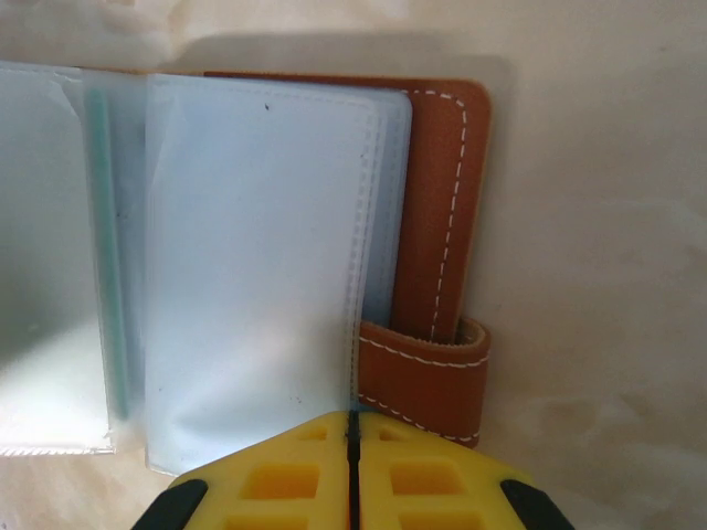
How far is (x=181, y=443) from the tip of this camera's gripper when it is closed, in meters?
0.044

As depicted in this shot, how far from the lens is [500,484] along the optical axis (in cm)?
6.2

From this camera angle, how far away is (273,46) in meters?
0.089

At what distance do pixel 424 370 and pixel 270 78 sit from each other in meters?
0.066

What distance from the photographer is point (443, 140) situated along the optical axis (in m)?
0.074

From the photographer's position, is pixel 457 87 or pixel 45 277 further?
pixel 45 277

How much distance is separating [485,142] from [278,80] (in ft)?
0.148

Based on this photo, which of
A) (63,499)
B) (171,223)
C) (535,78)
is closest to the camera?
(535,78)

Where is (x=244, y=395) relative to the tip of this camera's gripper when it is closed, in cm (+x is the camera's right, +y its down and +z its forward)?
(-2.4, -0.8, 0.1)

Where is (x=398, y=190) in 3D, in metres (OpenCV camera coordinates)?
(0.008, -0.014, 0.078)

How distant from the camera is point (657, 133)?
6.4cm

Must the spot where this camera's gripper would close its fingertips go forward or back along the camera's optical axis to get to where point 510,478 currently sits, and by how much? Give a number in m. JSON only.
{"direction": "back", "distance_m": 0.030}

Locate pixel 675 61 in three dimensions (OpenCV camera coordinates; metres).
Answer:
(0.046, -0.030, 0.061)

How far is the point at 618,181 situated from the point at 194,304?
8.3 cm

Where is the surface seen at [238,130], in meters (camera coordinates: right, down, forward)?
(-0.022, -0.026, 0.081)

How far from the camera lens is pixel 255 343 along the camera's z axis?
0.090 metres

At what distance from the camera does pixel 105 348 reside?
107 mm

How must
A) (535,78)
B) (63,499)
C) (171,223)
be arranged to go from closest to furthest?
1. (535,78)
2. (171,223)
3. (63,499)

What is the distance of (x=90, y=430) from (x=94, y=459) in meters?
0.055

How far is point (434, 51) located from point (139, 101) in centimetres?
6.4

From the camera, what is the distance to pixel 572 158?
0.070 meters

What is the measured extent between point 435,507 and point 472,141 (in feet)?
0.183

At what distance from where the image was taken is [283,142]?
3.09 inches

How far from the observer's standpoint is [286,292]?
85mm

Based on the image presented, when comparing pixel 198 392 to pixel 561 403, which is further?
pixel 198 392

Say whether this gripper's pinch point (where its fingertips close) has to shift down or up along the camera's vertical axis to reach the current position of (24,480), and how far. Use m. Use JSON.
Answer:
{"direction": "down", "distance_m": 0.054}
